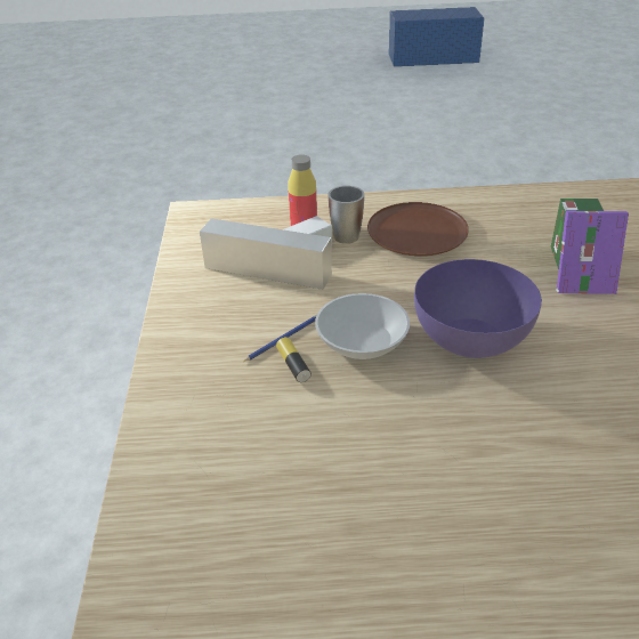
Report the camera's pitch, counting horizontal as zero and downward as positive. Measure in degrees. 38
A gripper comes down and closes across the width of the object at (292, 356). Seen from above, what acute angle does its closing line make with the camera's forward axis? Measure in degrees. 67
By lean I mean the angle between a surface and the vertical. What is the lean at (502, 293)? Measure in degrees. 28
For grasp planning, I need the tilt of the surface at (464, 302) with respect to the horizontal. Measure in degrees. 46
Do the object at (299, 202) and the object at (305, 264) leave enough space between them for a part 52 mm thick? yes
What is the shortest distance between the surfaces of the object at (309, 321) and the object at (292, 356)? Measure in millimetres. 10
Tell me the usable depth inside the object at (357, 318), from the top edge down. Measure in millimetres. 29
